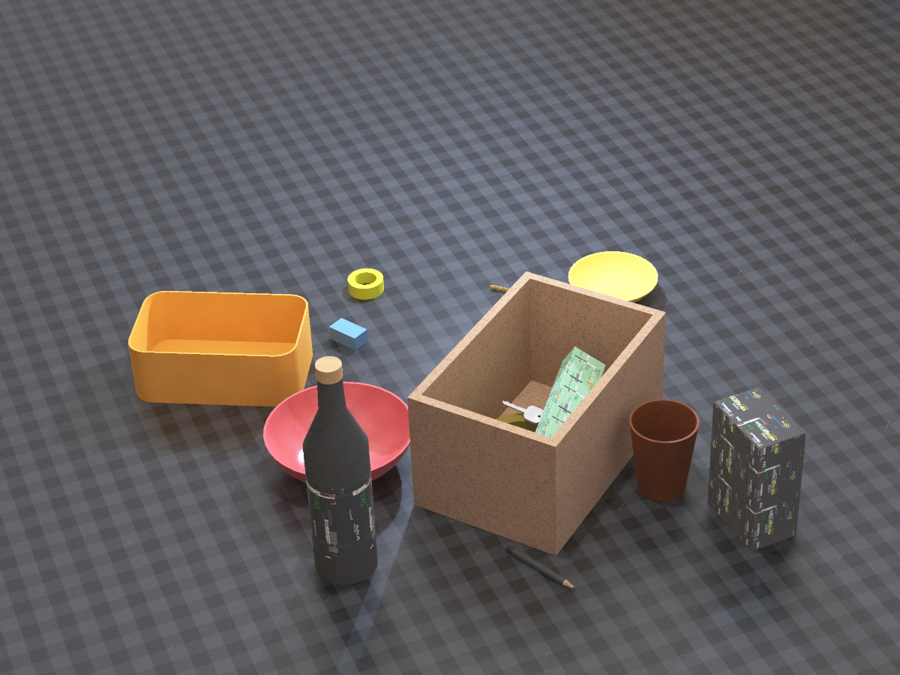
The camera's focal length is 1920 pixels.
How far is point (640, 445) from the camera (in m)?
2.343
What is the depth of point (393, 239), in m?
2.890
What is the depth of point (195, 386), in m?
2.566
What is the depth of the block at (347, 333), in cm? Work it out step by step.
Actual size: about 5.4 cm
Opposite edges: (331, 326), (366, 342)
Apparent size = sqrt((366 - 331)^2 + (342 - 326)^2) = 38 px
Depth = focal length * actual size / apparent size = 1920 * 5.4 / 38 = 272.8 cm
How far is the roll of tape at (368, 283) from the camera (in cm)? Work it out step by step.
Actual size: about 5.1 cm
Opposite edges: (348, 283), (383, 283)
Apparent size = 383 - 348 = 35 px
Depth = focal length * actual size / apparent size = 1920 * 5.1 / 35 = 279.8 cm
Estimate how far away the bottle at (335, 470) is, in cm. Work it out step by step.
Actual size: about 7.4 cm
Opposite edges: (305, 473), (369, 467)
Apparent size = sqrt((369 - 305)^2 + (473 - 467)^2) = 64 px
Depth = focal length * actual size / apparent size = 1920 * 7.4 / 64 = 222.0 cm
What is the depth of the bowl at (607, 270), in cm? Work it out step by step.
Actual size: about 12.0 cm
Opposite edges: (576, 262), (655, 284)
Apparent size = sqrt((655 - 576)^2 + (284 - 262)^2) = 82 px
Depth = focal length * actual size / apparent size = 1920 * 12.0 / 82 = 281.0 cm
